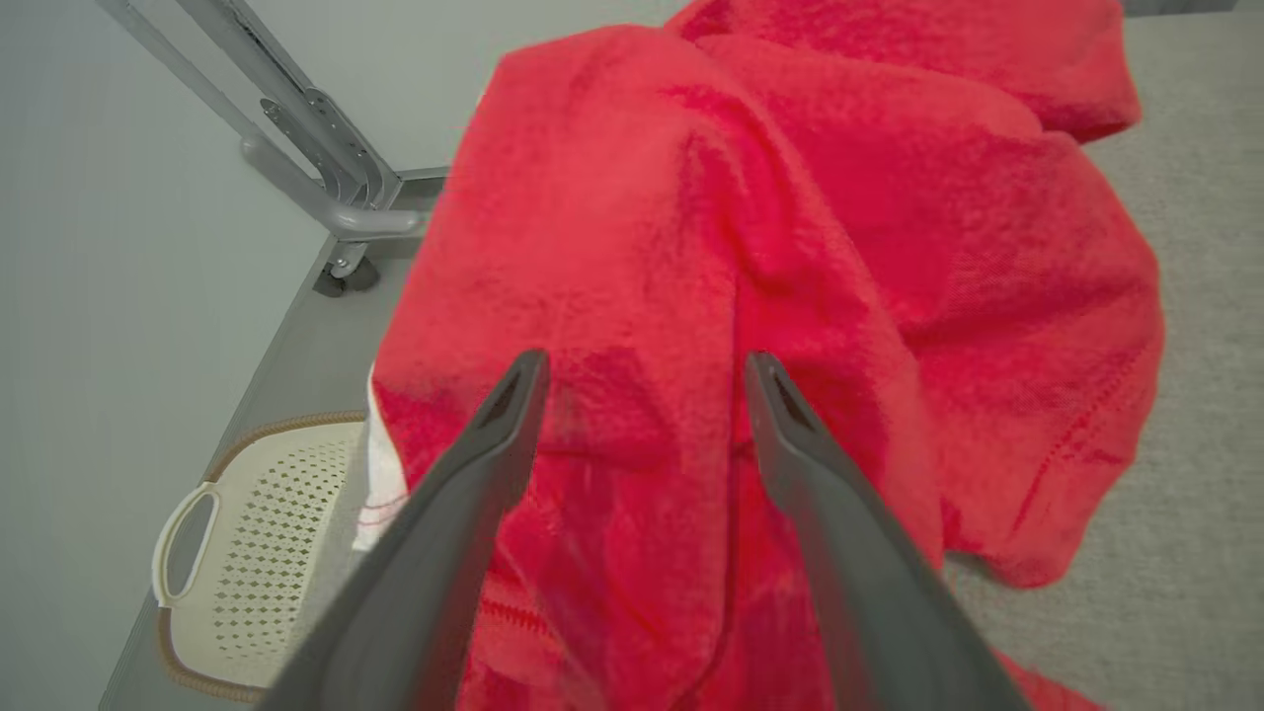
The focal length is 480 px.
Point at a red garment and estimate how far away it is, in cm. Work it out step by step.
Pixel: (740, 248)
Opposite edges: (378, 355), (1160, 355)
Size in pixels = 1160 - 378 = 782 px
Physical size ≈ 21.4 cm
Depth = focal length * physical size / size in pixels = 480 * 21.4 / 782 = 13.1 cm
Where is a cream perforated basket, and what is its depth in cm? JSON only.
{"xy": [247, 552], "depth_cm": 49.7}
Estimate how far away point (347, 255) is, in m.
0.738
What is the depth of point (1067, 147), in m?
0.116
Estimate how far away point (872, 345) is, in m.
0.108
